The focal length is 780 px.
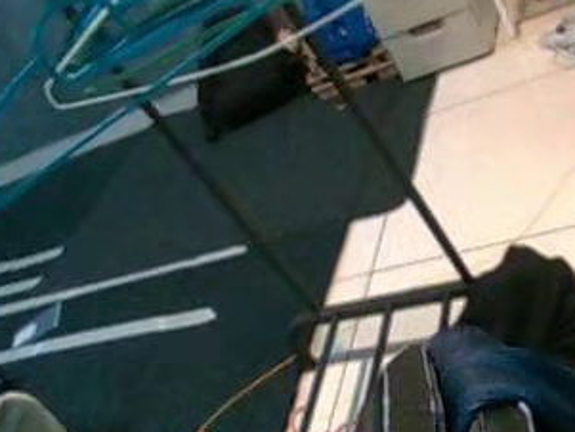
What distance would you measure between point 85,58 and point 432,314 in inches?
30.12

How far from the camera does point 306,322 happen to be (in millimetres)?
1357

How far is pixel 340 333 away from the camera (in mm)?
1466

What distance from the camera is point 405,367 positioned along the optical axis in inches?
3.69

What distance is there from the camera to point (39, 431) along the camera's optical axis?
411 millimetres

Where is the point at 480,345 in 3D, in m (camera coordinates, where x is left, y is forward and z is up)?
(-0.025, 0.097, -0.017)

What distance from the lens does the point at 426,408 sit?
84 mm

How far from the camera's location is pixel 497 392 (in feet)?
0.274

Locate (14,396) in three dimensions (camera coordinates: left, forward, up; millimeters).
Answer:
(135, 402, -90)

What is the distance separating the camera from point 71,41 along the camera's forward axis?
0.831 meters

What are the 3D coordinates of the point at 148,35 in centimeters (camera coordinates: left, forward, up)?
(14.3, 82.0, 18.8)

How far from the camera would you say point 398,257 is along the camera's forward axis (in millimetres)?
1550

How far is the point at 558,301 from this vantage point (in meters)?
1.136
